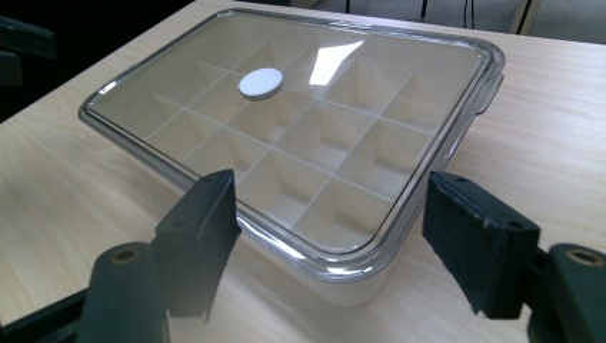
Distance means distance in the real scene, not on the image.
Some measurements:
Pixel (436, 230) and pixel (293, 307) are 147mm apart.
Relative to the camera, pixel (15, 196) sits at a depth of 344mm.
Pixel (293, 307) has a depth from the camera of 209mm.
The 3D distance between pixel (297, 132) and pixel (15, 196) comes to 334mm.
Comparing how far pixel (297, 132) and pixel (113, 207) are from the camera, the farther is pixel (113, 207).
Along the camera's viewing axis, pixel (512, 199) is 228mm out.
